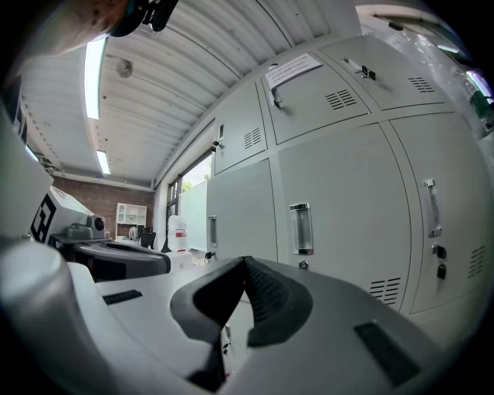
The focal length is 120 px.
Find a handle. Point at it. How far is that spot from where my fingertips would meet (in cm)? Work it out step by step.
Where the fingertips would meet: at (239, 254), depth ≈ 10.7 cm
Handle: at (299, 228), depth ≈ 23.8 cm
Forward = object depth − fingertip depth = 23.8 − 10.7 = 13.1 cm
Right of the fingertips ≈ 12.4 cm
Down from the fingertips ≈ 1.0 cm
Total distance = √(forward² + right² + down²) = √(13.1² + 12.4² + 1.0²) = 18.1 cm
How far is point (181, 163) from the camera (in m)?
2.378
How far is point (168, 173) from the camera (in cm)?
274.5
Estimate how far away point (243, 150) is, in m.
0.388
